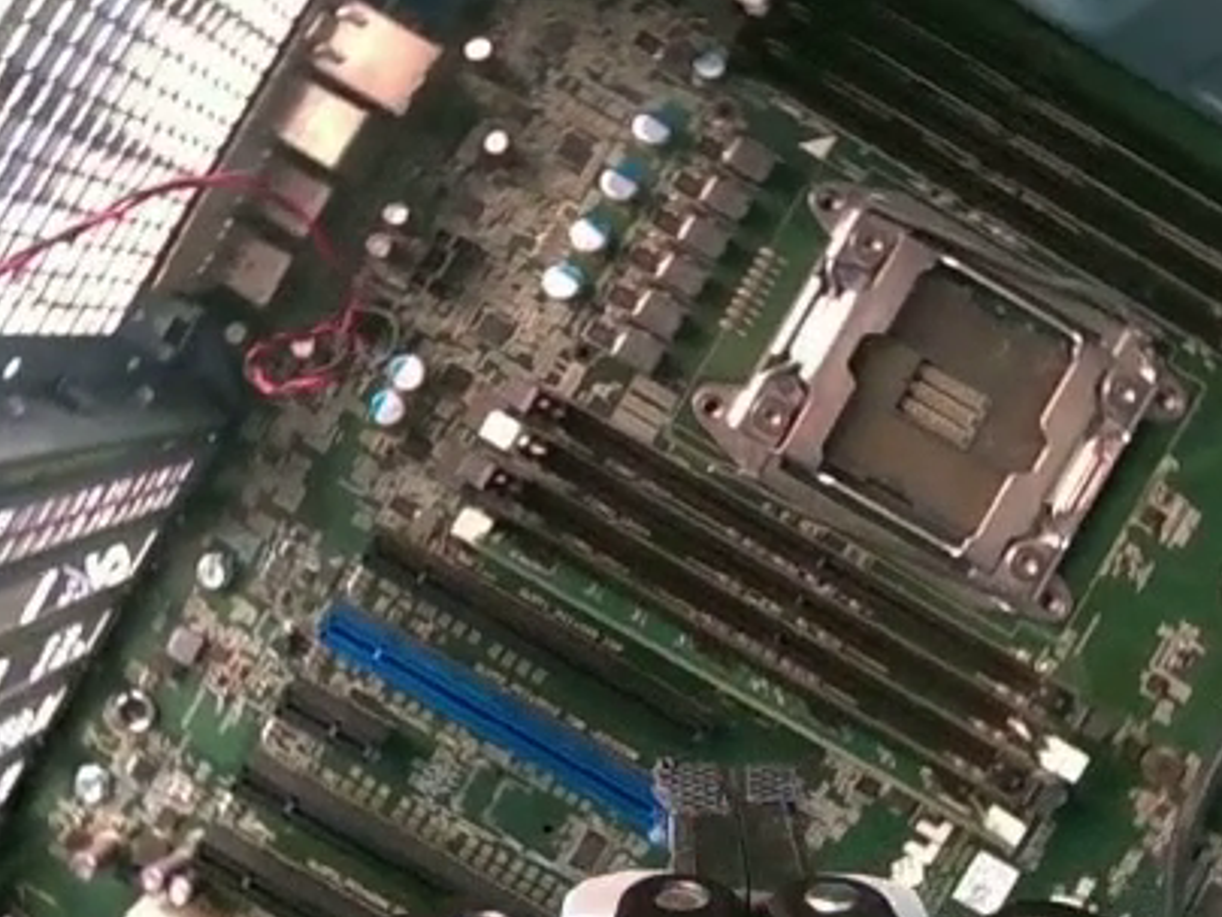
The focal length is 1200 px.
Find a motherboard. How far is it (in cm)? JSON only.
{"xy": [869, 410], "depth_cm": 28.2}
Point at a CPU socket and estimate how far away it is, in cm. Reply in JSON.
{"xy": [942, 400], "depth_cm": 28.3}
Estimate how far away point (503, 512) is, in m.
0.28
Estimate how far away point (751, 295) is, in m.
0.28
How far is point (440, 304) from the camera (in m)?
0.28
